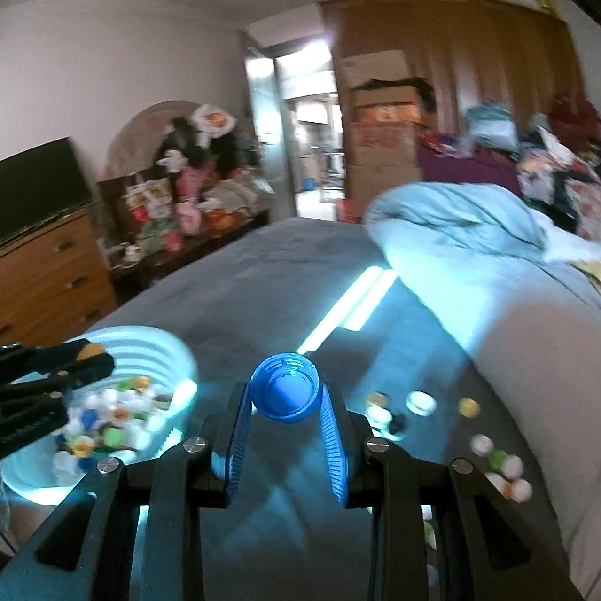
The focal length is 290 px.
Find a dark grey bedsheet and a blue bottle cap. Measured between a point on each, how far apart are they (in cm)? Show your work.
Dark grey bedsheet: pixel (284, 548), depth ~ 24.2 cm
Blue bottle cap: pixel (286, 386), depth ~ 11.8 cm
Offset in the image plane ~ 22.5 cm
Depth offset = 24.2 - 11.8 = 12.4 cm
Distance = sqrt(offset in the image plane**2 + depth offset**2) = sqrt(22.5**2 + 12.4**2) = 25.7 cm
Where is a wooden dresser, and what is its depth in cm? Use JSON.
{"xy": [43, 287], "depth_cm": 94.2}
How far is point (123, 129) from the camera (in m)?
1.362
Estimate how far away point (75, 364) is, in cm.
15.2
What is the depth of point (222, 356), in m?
0.542
